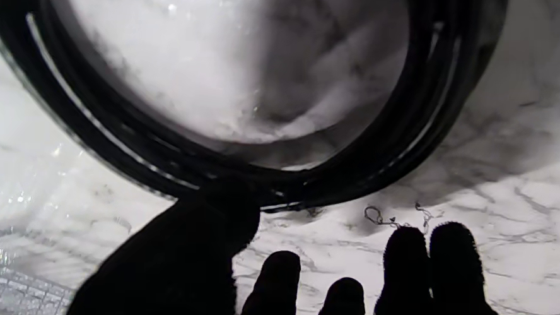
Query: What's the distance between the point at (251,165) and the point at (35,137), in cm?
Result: Around 9 cm.
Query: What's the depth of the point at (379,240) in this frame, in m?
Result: Around 0.20 m.
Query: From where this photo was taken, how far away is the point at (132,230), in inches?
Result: Around 9 in.
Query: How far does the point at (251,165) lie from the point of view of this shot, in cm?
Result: Around 15 cm.
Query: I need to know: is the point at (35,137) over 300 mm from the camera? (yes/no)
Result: No.
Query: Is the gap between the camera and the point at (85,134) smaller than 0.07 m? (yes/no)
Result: No.
